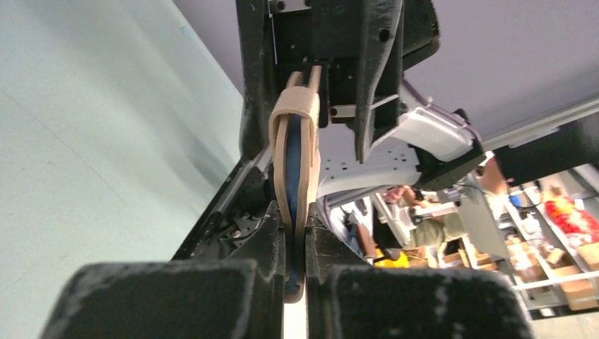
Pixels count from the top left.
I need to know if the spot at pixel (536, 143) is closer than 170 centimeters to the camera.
Yes.
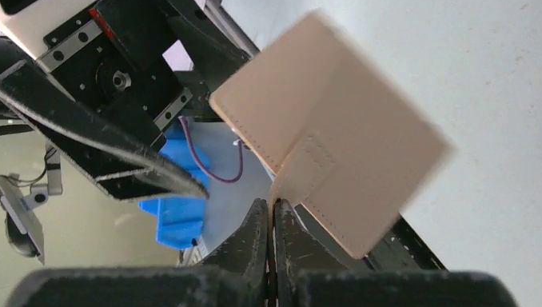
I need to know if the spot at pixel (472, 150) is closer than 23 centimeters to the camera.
No.
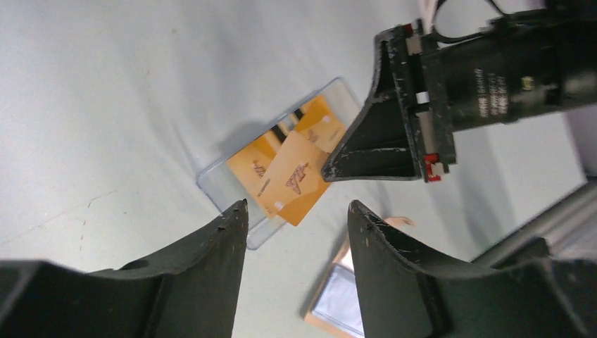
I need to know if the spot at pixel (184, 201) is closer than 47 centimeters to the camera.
Yes.
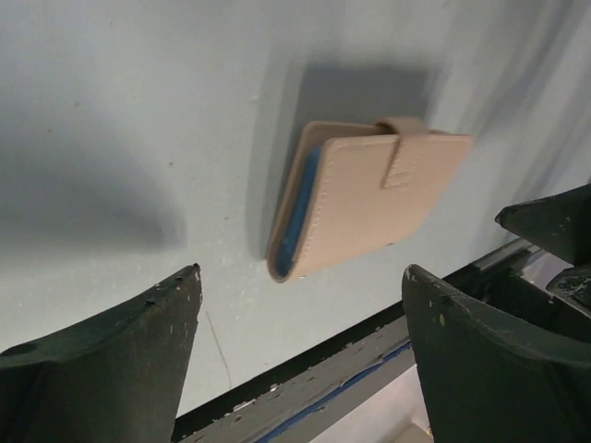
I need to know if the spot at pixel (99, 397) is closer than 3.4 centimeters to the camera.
No.
